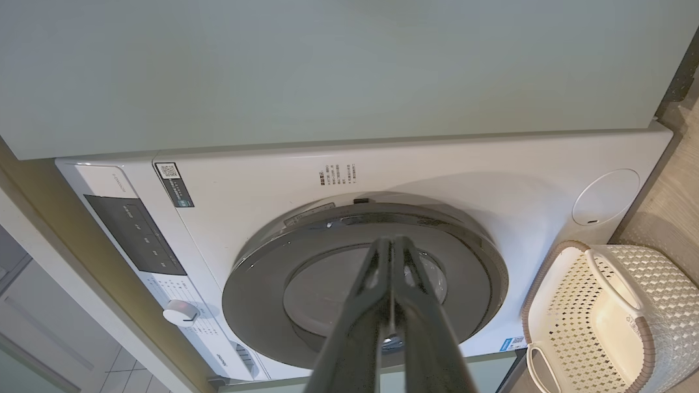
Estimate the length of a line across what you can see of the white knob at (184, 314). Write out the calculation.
Actual size ≈ 5.1 cm
Opposite edges: (166, 305), (195, 320)
Size in the image = √((195 - 166)² + (320 - 305)²) = 33 px
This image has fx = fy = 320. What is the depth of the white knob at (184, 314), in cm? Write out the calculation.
Distance from the camera = focal length · actual size / size in the image = 320 · 5.1 / 33 = 49.5 cm
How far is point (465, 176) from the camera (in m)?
0.416
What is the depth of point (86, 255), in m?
0.431
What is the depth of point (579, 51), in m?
0.336
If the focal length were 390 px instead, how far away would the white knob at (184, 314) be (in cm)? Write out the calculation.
Distance from the camera = focal length · actual size / size in the image = 390 · 5.1 / 33 = 60.3 cm
